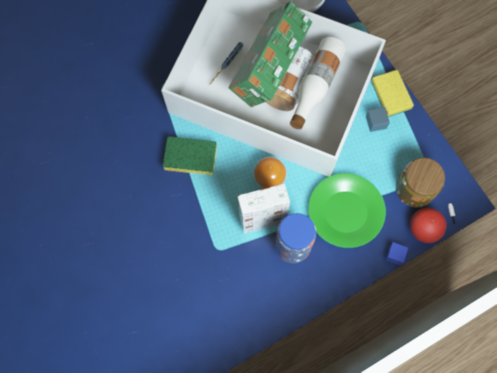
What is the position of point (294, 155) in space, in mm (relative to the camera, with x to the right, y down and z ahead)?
(101, -67, 1433)

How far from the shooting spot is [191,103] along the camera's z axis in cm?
140.0

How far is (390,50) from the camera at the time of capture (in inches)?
91.13

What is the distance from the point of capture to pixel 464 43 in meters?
2.320

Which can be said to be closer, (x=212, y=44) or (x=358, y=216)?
(x=358, y=216)

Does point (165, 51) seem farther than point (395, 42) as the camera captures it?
No

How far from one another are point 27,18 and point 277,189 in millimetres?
791

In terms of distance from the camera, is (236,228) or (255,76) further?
(236,228)

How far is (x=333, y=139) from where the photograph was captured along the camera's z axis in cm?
149.0

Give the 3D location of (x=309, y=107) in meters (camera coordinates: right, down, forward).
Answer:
(0.130, -0.168, 1.393)

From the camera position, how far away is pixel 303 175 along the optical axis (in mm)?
1469

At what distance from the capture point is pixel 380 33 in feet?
7.660

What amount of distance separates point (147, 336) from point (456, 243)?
116.1 cm

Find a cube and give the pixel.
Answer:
(396, 253)

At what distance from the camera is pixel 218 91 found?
1527 millimetres

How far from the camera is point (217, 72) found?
1.541m

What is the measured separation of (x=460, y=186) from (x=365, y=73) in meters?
0.340

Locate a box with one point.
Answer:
(270, 55)

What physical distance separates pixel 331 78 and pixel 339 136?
13.7cm
